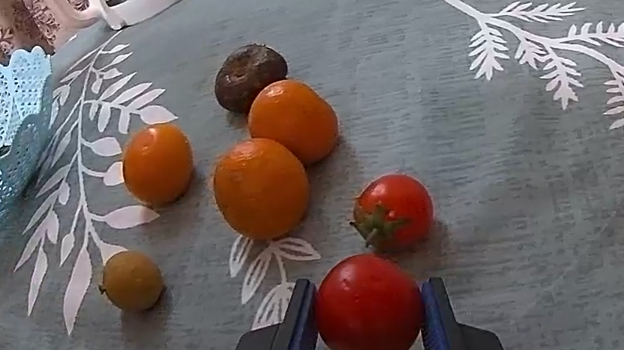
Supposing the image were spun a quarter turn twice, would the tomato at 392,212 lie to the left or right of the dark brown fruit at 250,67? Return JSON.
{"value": "left"}
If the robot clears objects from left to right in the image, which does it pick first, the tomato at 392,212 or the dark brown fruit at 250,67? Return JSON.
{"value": "the dark brown fruit"}
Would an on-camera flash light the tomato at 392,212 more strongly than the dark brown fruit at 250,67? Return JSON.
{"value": "yes"}
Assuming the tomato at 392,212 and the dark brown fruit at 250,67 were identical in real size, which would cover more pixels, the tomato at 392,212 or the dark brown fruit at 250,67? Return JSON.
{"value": "the tomato"}
